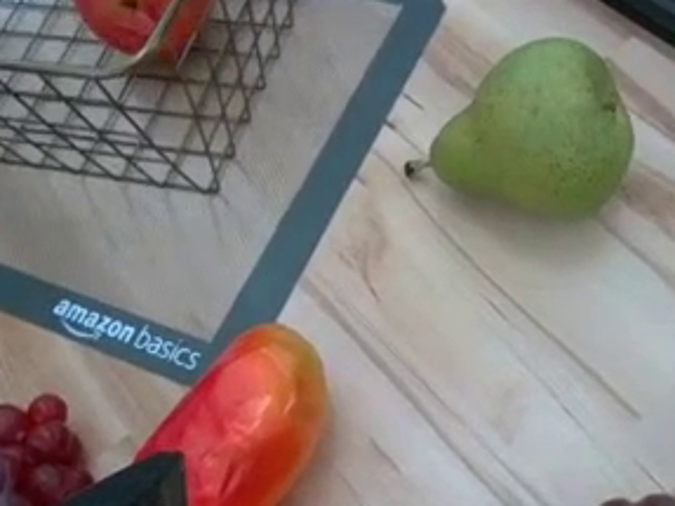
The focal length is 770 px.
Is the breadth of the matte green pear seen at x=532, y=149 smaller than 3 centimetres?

No

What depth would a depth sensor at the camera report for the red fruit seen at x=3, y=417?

Maybe 34.6 centimetres.

